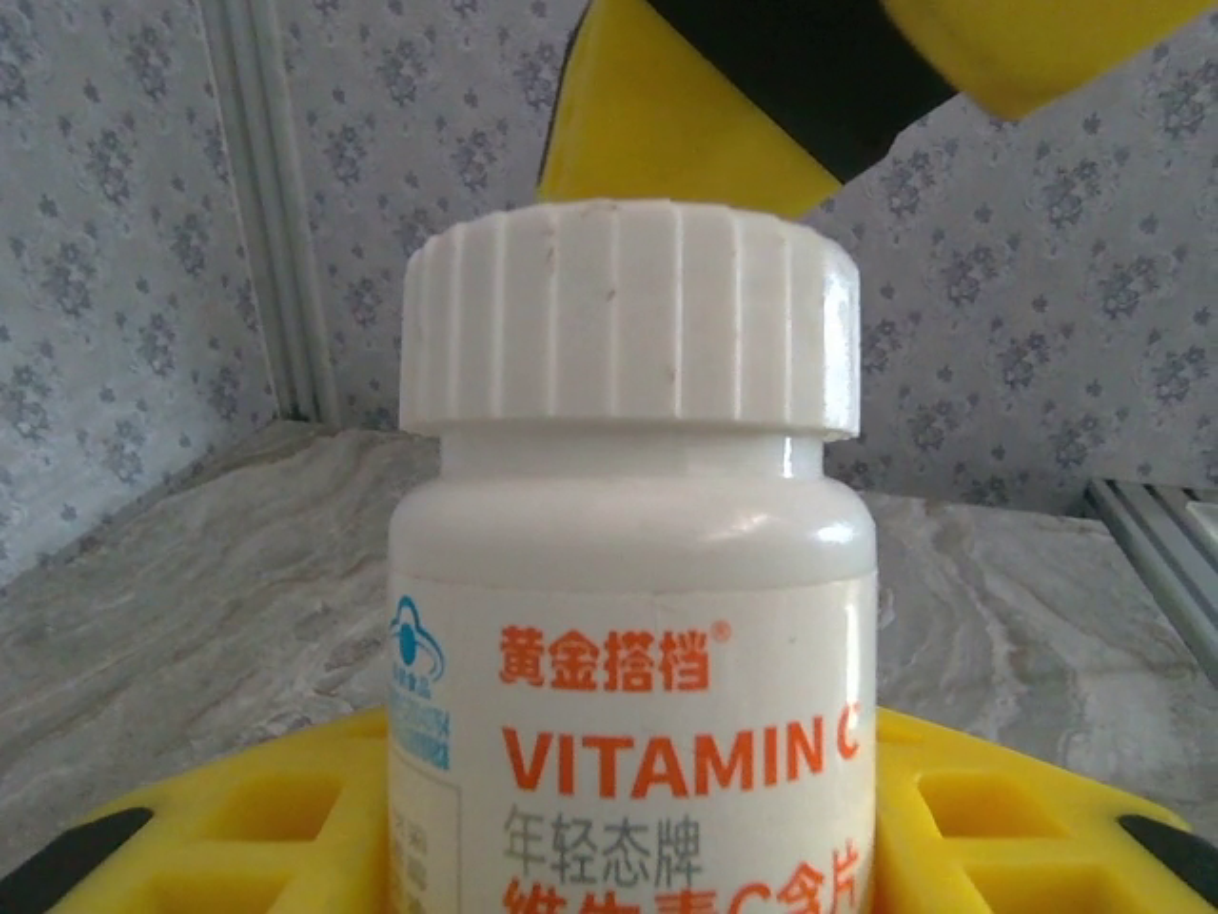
Prompt: With the gripper opened to 4 centimeters, will the white ribbed cap at (598, 309) fit between the fingers?
Response: Yes

Prompt: Need to know how long the white ribbed cap at (598, 309) is before moving on.
Response: About 3.7 centimeters

